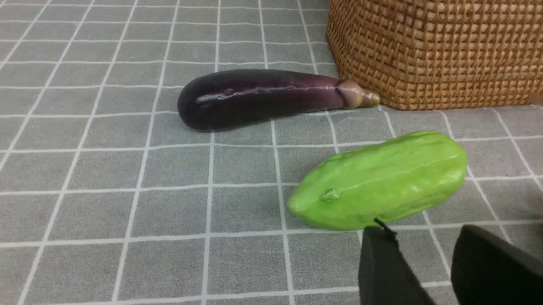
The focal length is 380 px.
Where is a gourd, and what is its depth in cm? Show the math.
Pixel: (377, 182)
Edges: (289, 210), (467, 157)
Span in the image = √((467 − 289)² + (210 − 157)²) = 186 px
Physical span ≈ 11.6 cm
Depth = focal length × physical span / span in the image = 380 × 11.6 / 186 = 23.7 cm
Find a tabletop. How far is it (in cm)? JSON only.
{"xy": [127, 170], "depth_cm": 27.1}
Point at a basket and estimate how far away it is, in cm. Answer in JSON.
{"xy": [437, 51], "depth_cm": 30.1}
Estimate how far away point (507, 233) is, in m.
0.25
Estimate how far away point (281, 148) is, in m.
0.29
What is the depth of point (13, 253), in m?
0.22
